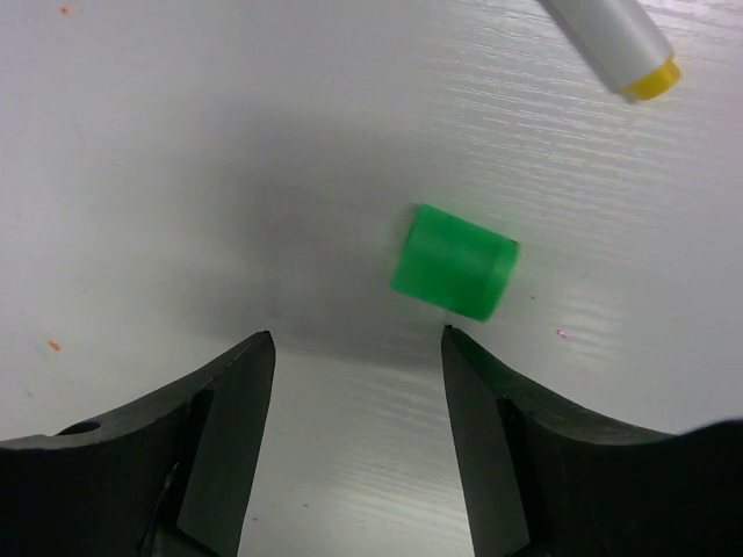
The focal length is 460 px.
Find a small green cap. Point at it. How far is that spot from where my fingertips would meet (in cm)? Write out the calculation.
Where the fingertips would meet: at (357, 341), depth ~ 14.9 cm
Small green cap: at (455, 266), depth ~ 13.4 cm
Ahead = object depth - fingertip depth = 13.4 - 14.9 = -1.5 cm
Right of the fingertips ~ 2.9 cm
Down from the fingertips ~ -2.4 cm
Total distance = sqrt(ahead**2 + right**2 + down**2) = sqrt((-1.5)**2 + 2.9**2 + (-2.4)**2) = 4.1 cm
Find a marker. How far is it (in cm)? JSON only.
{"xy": [618, 29], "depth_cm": 10.8}
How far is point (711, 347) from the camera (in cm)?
14.0
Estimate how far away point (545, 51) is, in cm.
11.7
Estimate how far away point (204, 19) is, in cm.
12.4
